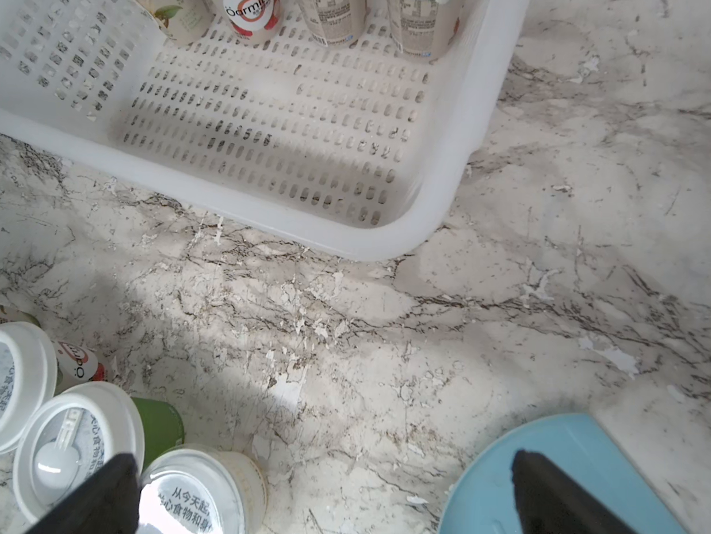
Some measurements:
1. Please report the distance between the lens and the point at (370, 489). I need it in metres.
0.242
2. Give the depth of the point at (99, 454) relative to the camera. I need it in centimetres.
19.1
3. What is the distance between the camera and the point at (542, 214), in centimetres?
26.9
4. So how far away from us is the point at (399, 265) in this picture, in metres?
0.273
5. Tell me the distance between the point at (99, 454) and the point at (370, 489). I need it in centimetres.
15.5
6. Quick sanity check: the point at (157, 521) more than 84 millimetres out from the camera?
Yes
